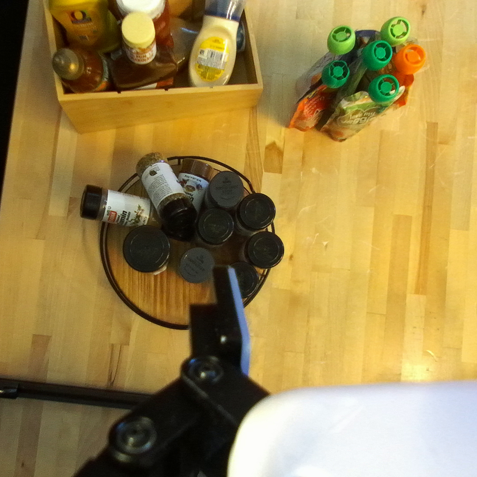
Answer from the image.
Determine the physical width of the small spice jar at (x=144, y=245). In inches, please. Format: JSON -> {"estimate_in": 2.1}
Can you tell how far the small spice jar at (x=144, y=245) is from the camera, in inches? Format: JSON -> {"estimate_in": 20.9}
